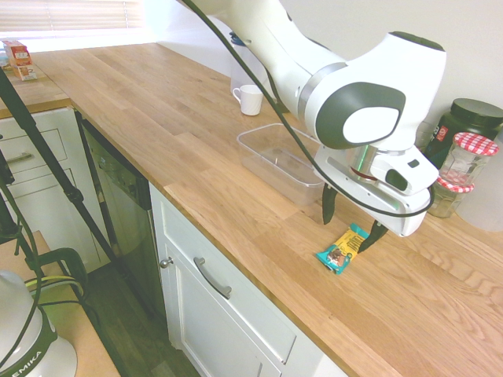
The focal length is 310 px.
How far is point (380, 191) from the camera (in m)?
0.454
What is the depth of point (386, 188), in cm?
42.8
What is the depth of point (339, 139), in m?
0.347
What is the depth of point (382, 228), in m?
0.480
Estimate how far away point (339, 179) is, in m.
0.510
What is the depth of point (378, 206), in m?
0.463
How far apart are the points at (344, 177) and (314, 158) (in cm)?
6.9
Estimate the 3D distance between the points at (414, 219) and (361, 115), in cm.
18.1
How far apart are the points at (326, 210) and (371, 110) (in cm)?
27.5
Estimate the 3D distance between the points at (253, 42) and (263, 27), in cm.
2.0
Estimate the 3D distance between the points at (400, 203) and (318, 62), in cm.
22.2
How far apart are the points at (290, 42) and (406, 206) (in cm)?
26.5
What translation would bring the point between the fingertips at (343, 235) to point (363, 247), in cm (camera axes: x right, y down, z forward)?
1.9, 1.3, -4.7
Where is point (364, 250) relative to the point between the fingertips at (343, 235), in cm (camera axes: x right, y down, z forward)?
2.1, 1.9, -4.6
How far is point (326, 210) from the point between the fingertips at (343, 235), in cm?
5.7
